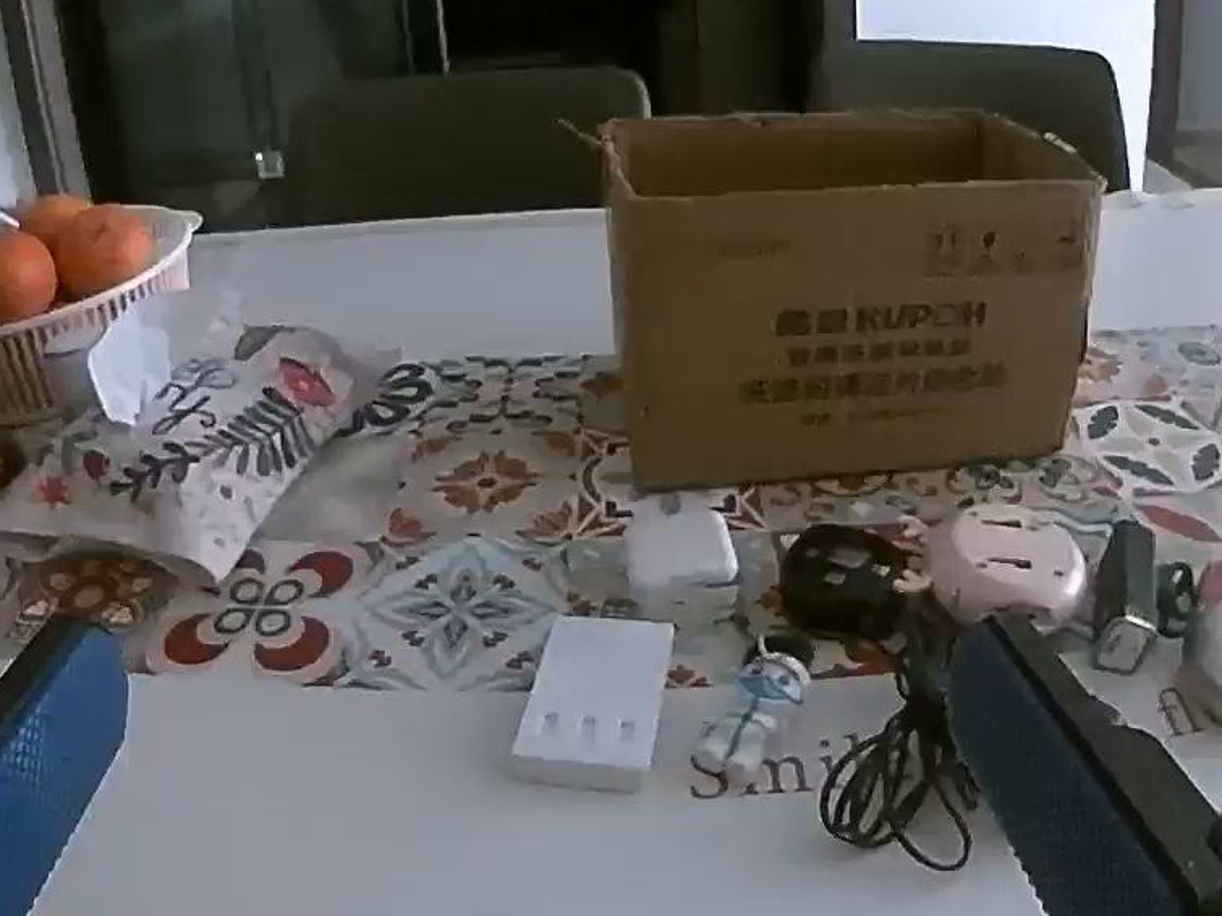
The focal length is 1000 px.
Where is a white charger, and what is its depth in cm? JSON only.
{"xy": [596, 696], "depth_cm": 34.8}
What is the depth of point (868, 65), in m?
1.028
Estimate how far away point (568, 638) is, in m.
0.375
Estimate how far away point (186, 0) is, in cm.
176.0
